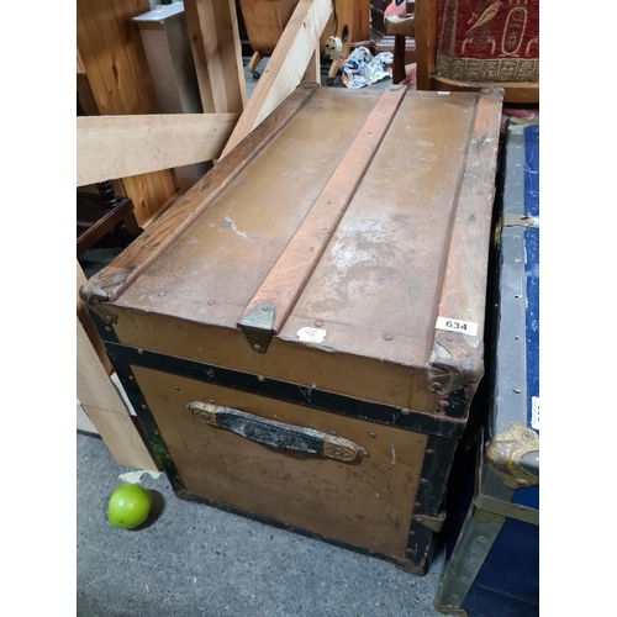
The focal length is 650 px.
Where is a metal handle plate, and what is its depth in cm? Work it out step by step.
Position in the image: (277, 432)
Edges: (186, 407), (367, 455)
Span in the image = √((367 − 186)² + (455 − 407)²) = 187 px
True span ≈ 23.6 cm
Distance from the camera = focal length × true span / span in the image = 650 × 23.6 / 187 = 82.0 cm
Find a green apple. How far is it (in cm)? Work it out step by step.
Position in the image: (128, 506)
Edges: (114, 526), (142, 489)
Span in the image = √((142 − 114)² + (526 − 489)²) = 46 px
True span ≈ 7.3 cm
Distance from the camera = focal length × true span / span in the image = 650 × 7.3 / 46 = 103.2 cm
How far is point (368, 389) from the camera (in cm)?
72.7
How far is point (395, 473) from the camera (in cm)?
81.3
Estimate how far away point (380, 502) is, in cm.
86.9
